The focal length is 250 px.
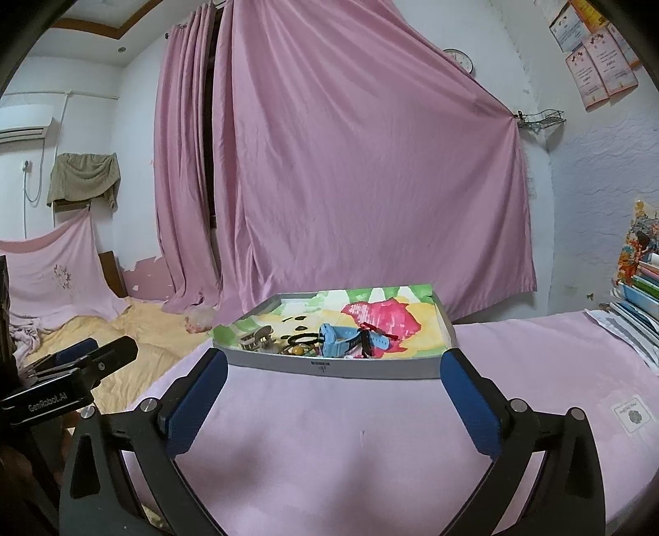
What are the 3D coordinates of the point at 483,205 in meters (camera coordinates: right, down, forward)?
(0.672, -0.319, 0.945)

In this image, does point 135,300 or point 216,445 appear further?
point 135,300

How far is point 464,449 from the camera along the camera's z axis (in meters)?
0.162

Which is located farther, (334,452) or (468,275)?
(468,275)

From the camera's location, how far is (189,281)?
1.631 m

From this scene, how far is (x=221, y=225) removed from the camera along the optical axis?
116.7 cm

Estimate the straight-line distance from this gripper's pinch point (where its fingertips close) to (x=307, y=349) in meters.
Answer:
0.227

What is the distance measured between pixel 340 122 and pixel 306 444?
1215mm

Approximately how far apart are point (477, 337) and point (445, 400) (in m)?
0.156

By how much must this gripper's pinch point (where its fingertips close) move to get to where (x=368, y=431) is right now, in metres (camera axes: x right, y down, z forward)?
(0.035, 0.110, 0.079)

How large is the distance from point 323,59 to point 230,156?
0.705 metres

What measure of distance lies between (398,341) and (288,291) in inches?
30.48

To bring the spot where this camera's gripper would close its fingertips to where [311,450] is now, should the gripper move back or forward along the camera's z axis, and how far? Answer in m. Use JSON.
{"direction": "forward", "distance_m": 0.062}

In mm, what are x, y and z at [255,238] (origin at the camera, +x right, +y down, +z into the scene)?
(-347, -182, 1109)

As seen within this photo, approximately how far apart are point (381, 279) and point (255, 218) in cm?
63.5

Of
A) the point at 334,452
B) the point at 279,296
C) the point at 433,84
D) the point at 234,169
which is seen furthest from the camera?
the point at 234,169

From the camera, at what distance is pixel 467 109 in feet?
2.786

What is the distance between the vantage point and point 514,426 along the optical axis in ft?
0.168

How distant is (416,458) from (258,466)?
137mm

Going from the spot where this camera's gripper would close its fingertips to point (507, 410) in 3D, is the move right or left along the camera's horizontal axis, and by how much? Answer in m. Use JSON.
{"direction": "right", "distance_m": 0.055}

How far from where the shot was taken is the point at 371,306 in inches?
19.21

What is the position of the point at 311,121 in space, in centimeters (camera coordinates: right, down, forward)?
(-9.5, -74.8, 104.8)

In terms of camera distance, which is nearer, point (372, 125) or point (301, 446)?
point (301, 446)

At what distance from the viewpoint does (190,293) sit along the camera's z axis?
1612 mm

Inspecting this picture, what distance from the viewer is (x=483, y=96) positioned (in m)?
0.786

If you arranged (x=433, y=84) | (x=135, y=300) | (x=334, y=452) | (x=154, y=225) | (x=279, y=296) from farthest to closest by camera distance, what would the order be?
1. (x=135, y=300)
2. (x=154, y=225)
3. (x=433, y=84)
4. (x=279, y=296)
5. (x=334, y=452)

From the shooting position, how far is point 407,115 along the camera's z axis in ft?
3.078
